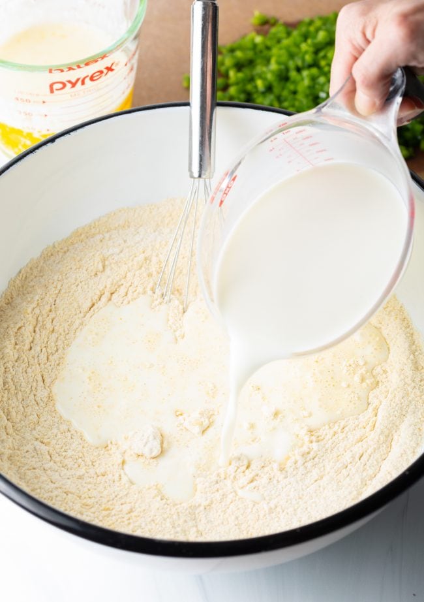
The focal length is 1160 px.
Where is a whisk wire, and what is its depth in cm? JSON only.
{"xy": [180, 238], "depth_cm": 77.2}
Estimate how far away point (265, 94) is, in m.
0.906
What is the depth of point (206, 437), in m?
0.696
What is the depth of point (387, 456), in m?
0.683
